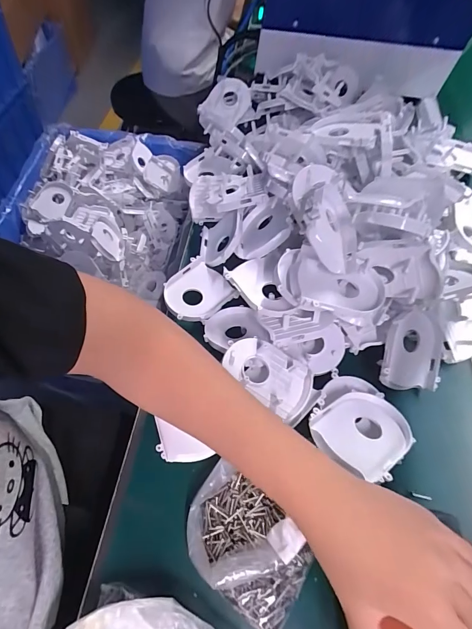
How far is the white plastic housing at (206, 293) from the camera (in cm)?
39.0
